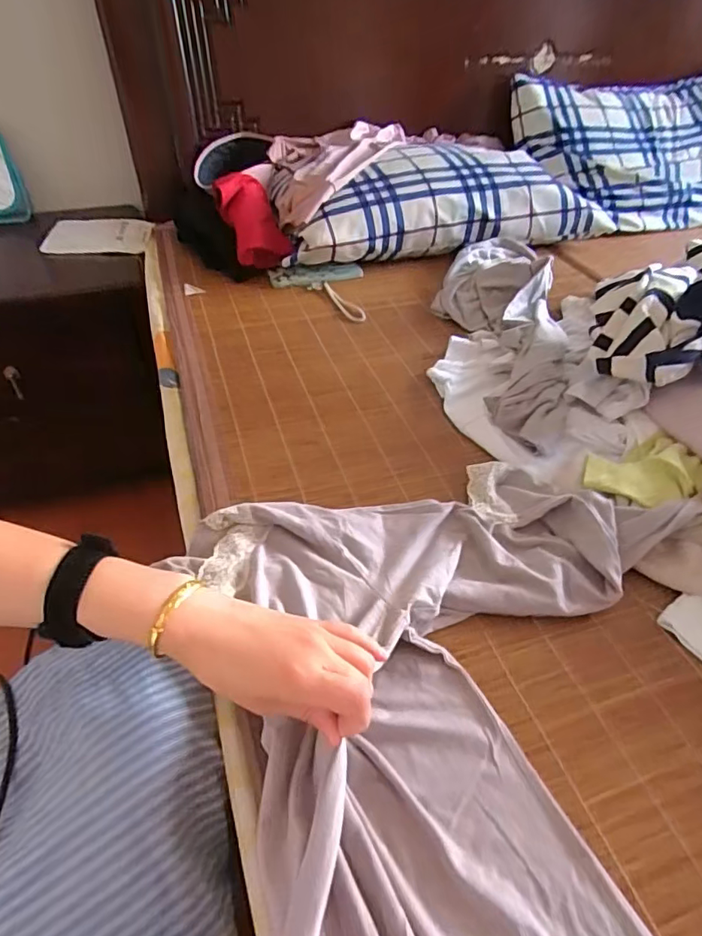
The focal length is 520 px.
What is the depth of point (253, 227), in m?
0.891
